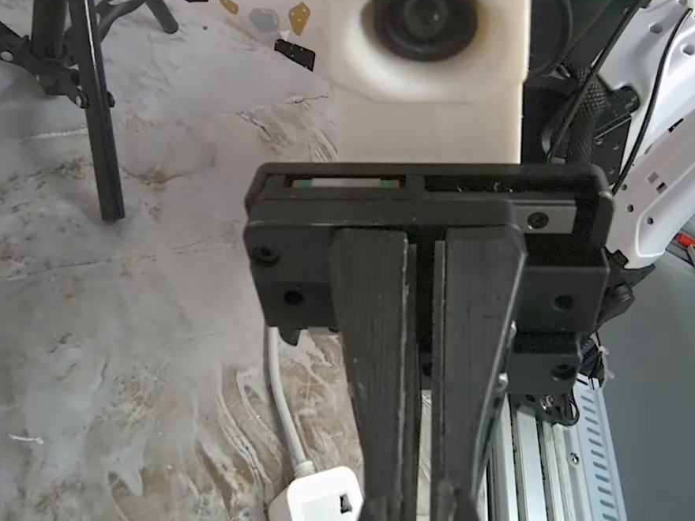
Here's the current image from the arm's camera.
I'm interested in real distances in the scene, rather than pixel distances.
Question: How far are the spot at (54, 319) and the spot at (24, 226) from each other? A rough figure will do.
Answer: They're about 7 centimetres apart.

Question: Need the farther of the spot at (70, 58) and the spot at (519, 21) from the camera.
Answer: The spot at (70, 58) sits farther back.

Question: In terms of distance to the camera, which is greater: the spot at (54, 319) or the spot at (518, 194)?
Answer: The farther one is the spot at (54, 319).

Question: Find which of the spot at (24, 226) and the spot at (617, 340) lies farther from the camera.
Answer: The spot at (617, 340), it's more distant.

